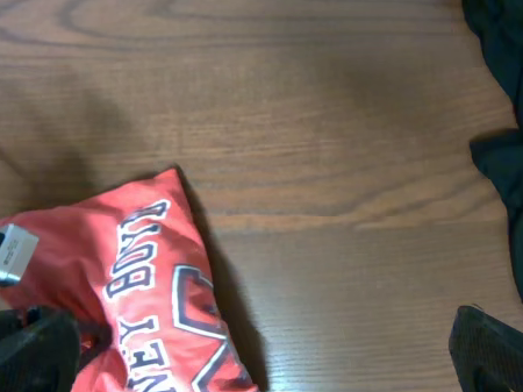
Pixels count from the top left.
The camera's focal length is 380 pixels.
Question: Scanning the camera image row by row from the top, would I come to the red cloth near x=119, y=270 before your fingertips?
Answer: yes

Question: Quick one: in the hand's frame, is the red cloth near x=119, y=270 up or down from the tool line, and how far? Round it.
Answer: down by 0.13 m

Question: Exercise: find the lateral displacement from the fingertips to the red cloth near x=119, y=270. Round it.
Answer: left by 0.13 m

